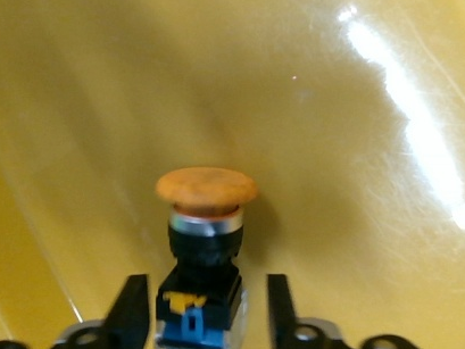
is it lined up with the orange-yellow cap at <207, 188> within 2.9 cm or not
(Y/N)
N.
